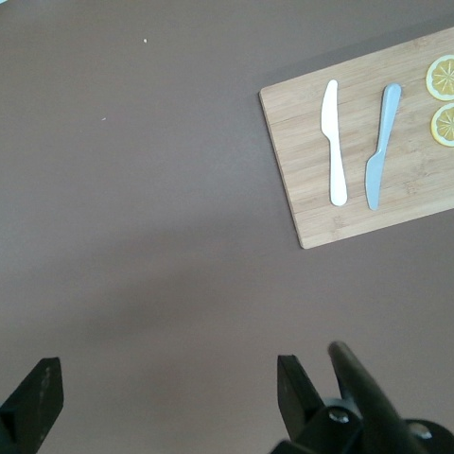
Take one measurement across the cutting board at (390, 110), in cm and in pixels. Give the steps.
True size ~ 23.8 cm
Edge pixels: (375, 53), (420, 216)
Size in pixels = sqrt((420 - 375)**2 + (216 - 53)**2) = 169 px
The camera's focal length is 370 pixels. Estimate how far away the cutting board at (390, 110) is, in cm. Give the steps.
Distance = focal length * true size / size in pixels = 370 * 23.8 / 169 = 52.1 cm
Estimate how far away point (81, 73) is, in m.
0.541
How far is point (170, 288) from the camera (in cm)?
56.7
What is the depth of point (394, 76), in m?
0.504
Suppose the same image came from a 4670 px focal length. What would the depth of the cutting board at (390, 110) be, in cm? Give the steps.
Distance = focal length * true size / size in pixels = 4670 * 23.8 / 169 = 657.7 cm
